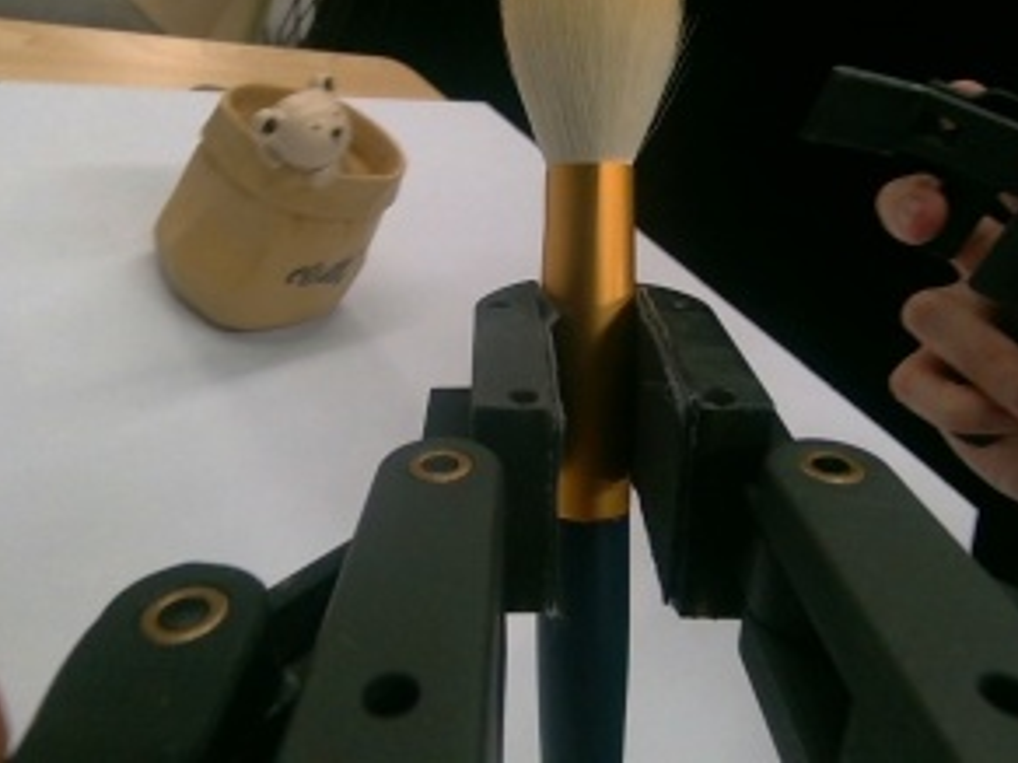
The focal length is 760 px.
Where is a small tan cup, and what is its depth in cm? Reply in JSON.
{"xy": [278, 211], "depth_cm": 27.5}
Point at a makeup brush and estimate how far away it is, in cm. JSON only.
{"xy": [592, 29], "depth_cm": 8.5}
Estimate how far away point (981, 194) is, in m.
0.25
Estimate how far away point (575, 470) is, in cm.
9.4
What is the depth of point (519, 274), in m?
0.46
